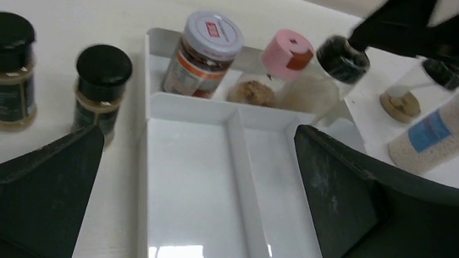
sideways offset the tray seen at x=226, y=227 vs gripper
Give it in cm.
right by 2.2 cm
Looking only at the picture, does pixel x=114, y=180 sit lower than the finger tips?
yes
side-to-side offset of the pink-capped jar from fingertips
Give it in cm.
right by 6.6 cm
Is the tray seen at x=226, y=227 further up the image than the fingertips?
no
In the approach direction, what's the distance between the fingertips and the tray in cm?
1.8 cm
